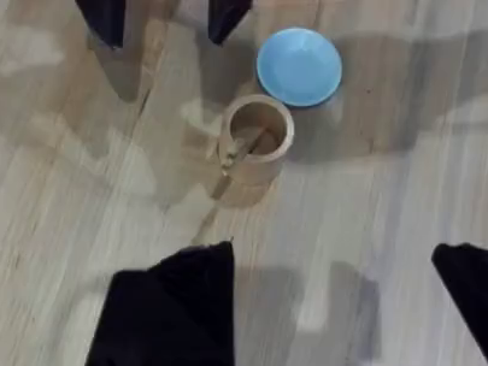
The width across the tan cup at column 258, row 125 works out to 2.1 in.
